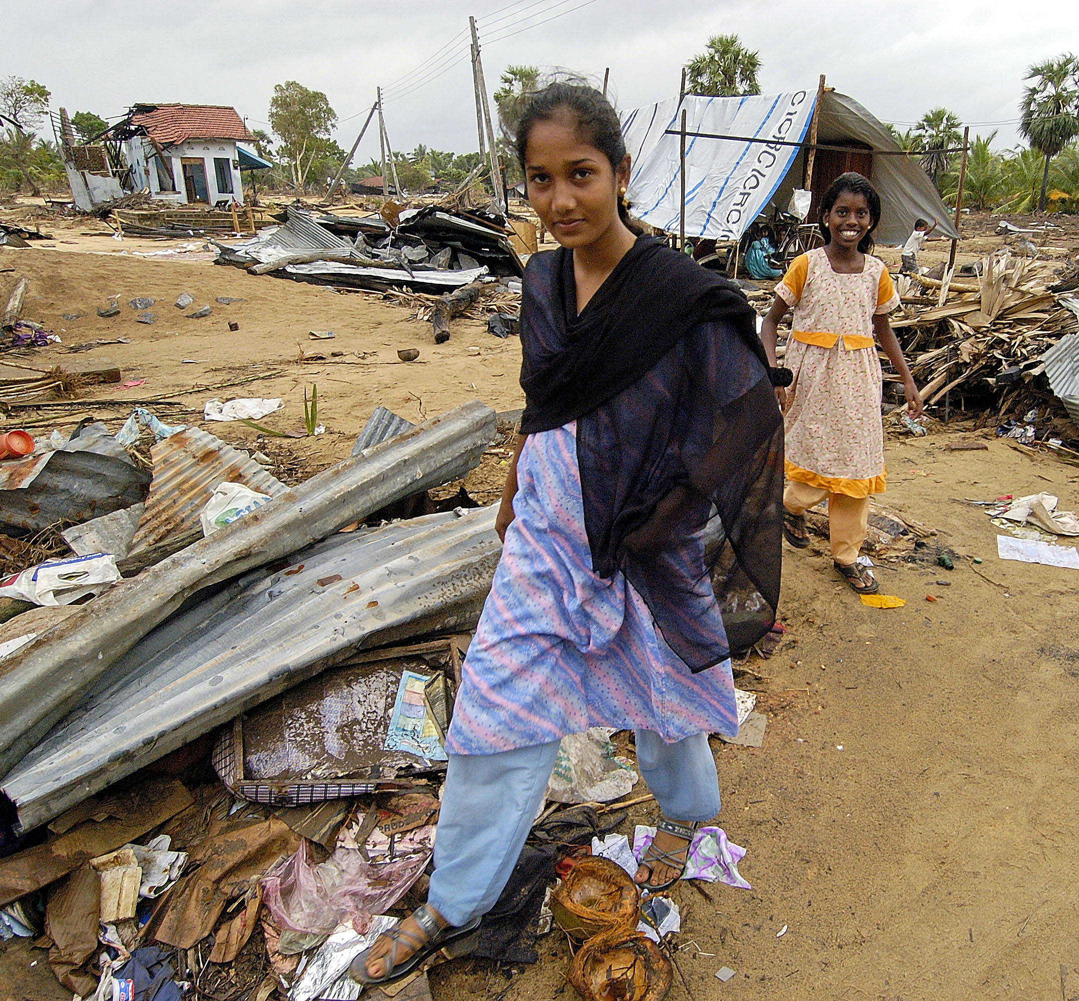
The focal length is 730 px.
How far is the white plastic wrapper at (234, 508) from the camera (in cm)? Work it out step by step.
Edges: (204, 536), (271, 497)
Physical size ≈ 31.2 cm
Size in pixels = √((271 − 204)² + (536 − 497)²) = 78 px
Depth = focal length × physical size ÷ size in pixels = 730 × 31.2 ÷ 78 = 292.0 cm
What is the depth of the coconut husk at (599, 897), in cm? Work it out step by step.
Edges: (550, 898), (639, 898)
Physical size ≈ 21.1 cm
Size in pixels = 639 − 550 = 89 px
Depth = focal length × physical size ÷ size in pixels = 730 × 21.1 ÷ 89 = 173.1 cm
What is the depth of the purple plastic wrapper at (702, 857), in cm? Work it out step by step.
Edges: (634, 837), (745, 855)
Physical size ≈ 30.4 cm
Size in pixels = √((745 − 634)² + (855 − 837)²) = 112 px
Depth = focal length × physical size ÷ size in pixels = 730 × 30.4 ÷ 112 = 198.1 cm
